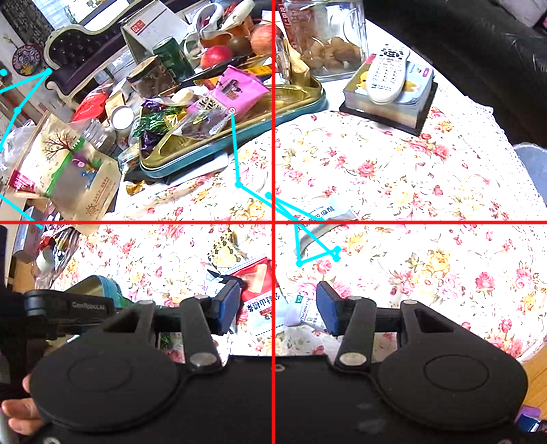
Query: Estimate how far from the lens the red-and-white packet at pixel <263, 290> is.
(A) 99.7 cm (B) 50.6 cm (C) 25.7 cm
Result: C
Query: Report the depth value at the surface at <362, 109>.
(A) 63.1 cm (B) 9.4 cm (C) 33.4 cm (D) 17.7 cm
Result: C
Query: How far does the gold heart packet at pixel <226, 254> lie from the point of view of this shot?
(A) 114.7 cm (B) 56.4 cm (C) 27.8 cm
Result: C
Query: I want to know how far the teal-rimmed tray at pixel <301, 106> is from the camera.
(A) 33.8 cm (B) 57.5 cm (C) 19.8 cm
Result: A
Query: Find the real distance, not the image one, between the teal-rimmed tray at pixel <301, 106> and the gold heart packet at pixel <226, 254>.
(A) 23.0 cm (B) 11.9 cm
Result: A
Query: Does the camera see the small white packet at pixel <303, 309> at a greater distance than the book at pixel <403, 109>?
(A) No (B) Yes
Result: A
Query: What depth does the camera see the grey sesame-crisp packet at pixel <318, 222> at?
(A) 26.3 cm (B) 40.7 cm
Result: A
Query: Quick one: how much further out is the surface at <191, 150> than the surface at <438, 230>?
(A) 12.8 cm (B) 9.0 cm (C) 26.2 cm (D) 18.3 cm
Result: B
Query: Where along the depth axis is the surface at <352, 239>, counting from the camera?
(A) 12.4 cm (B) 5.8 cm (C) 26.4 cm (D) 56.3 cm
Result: C
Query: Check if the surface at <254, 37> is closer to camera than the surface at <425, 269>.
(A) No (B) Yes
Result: A
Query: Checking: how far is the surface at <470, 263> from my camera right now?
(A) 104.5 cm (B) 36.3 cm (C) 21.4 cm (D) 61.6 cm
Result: C
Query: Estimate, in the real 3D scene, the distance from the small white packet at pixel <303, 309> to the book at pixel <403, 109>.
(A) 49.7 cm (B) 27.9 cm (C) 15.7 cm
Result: B
